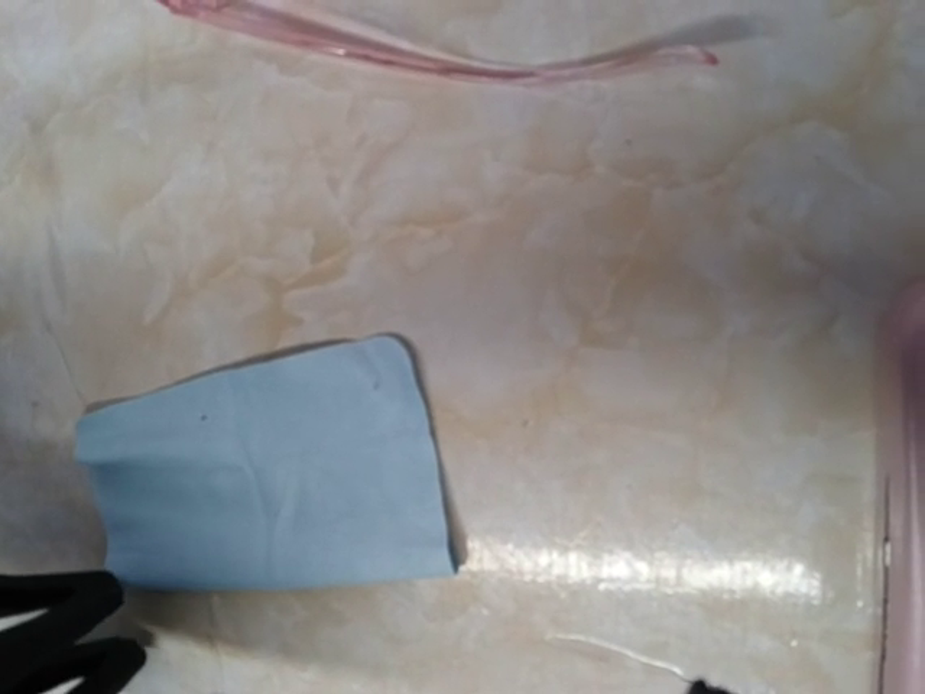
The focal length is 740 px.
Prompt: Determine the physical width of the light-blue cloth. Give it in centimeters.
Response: 7.3 cm

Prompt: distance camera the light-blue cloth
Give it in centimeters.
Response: 22.3 cm

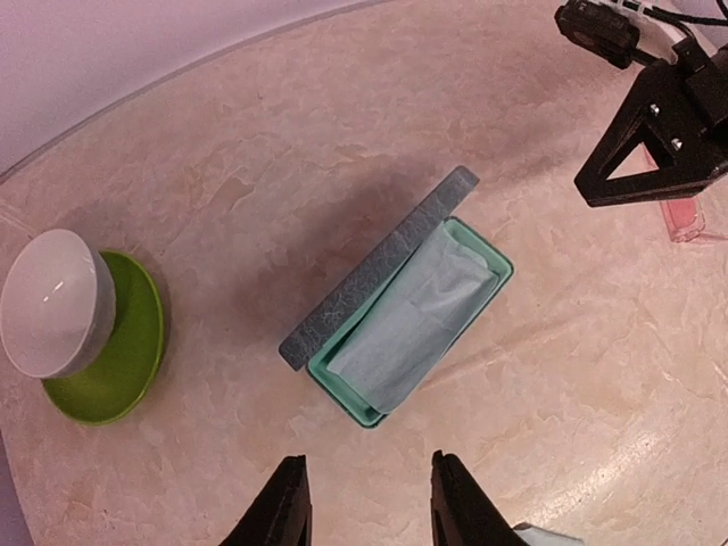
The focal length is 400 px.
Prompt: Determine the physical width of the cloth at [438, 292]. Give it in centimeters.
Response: 6.1 cm

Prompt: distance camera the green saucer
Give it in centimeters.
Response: 27.6 cm

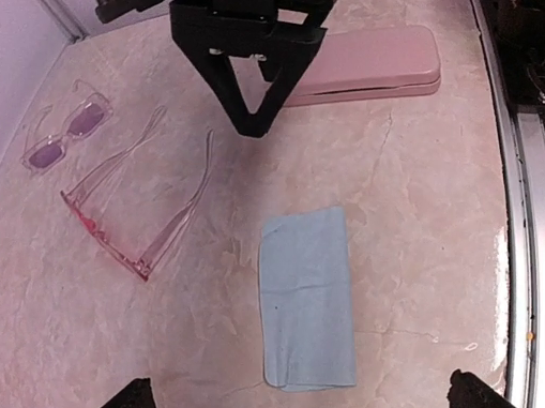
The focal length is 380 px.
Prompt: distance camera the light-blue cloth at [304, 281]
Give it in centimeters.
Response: 28.4 cm

